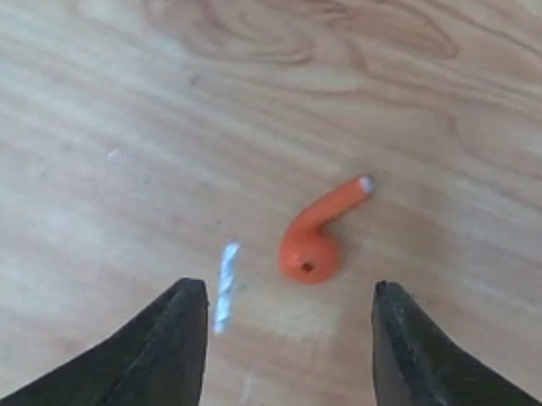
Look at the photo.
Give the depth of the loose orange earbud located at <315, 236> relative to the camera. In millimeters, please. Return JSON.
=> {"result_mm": 200}
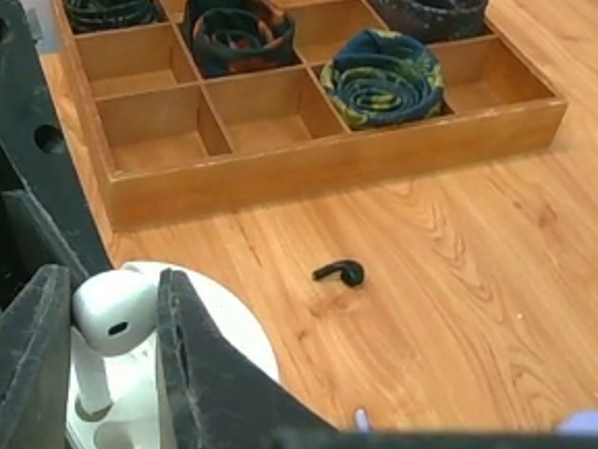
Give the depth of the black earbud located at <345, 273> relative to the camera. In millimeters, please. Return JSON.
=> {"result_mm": 544}
